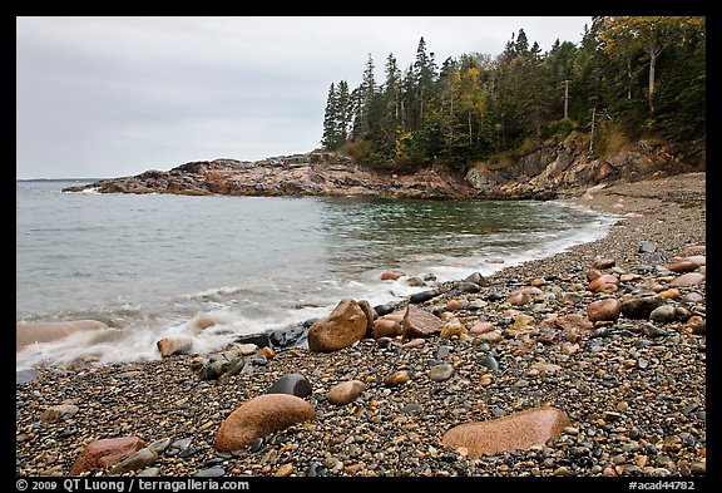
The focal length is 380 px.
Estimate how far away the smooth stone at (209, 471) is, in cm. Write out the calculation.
Edges: (194, 474), (225, 472)
Real size ≈ 23.9 cm
Size in pixels = √((225 − 194)² + (474 − 472)²) = 31 px
Depth = focal length × real size / size in pixels = 380 × 23.9 / 31 = 293.0 cm
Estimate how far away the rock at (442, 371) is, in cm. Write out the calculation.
Edges: (428, 372), (454, 372)
Real size ≈ 27.2 cm
Size in pixels = 454 − 428 = 26 px
Depth = focal length × real size / size in pixels = 380 × 27.2 / 26 = 397.5 cm
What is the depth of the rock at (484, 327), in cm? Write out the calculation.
Edges: (469, 331), (494, 325)
Real size ≈ 33.8 cm
Size in pixels = √((494 − 469)² + (331 − 325)²) = 26 px
Depth = focal length × real size / size in pixels = 380 × 33.8 / 26 = 494.0 cm
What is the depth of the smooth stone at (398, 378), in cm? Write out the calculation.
Edges: (383, 382), (410, 375)
Real size ≈ 29.5 cm
Size in pixels = √((410 − 383)² + (382 − 375)²) = 28 px
Depth = focal length × real size / size in pixels = 380 × 29.5 / 28 = 400.4 cm
